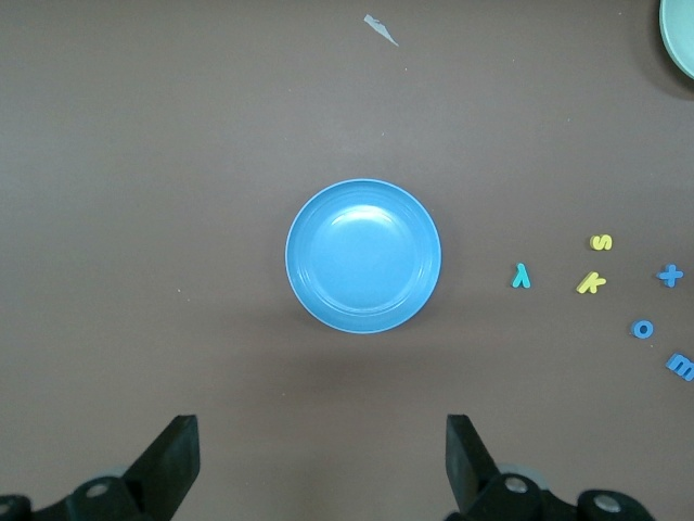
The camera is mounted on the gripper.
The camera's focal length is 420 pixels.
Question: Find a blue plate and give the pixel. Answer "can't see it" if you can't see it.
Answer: <363, 257>

